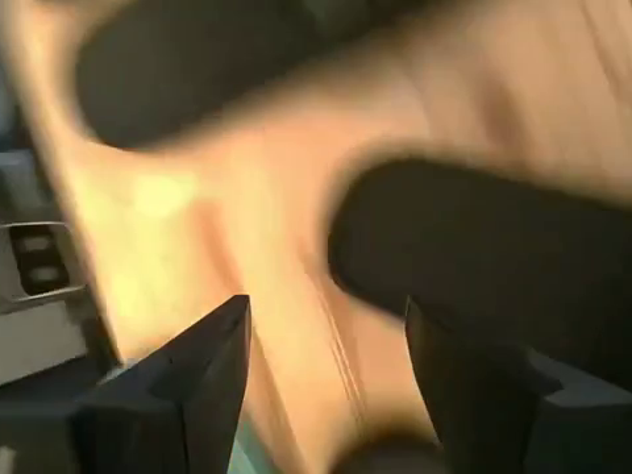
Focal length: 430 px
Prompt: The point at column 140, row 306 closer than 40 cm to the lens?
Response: Yep.

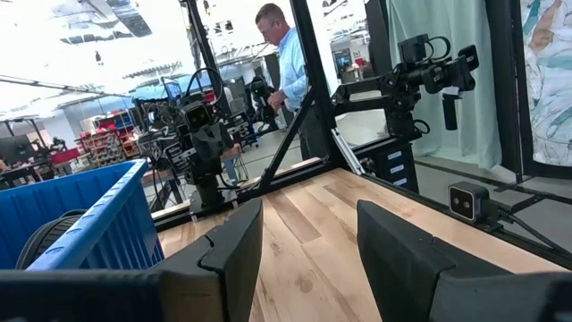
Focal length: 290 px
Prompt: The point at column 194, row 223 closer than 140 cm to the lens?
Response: Yep.

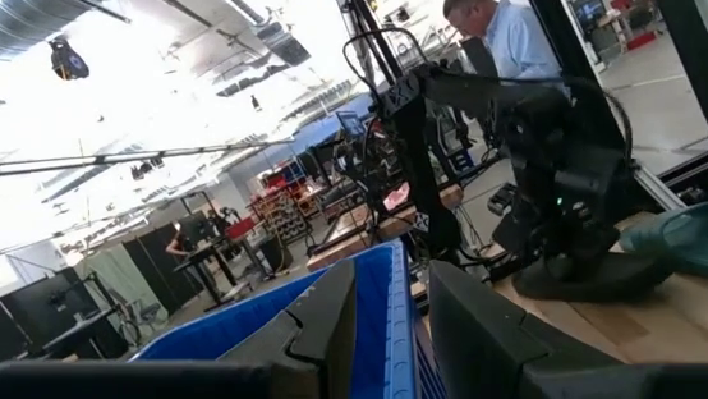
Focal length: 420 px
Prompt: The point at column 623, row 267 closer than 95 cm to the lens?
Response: Yep.

